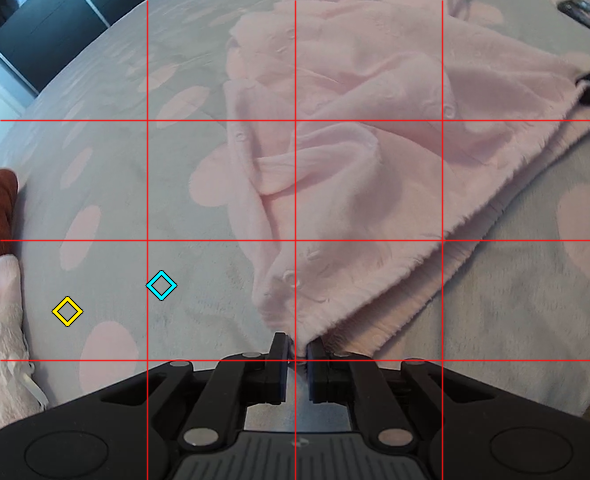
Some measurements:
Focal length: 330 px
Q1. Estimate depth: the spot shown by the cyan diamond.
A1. 22.2 cm

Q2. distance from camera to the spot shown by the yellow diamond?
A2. 24.8 cm

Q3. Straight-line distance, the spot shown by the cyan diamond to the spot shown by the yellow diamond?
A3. 12.1 cm

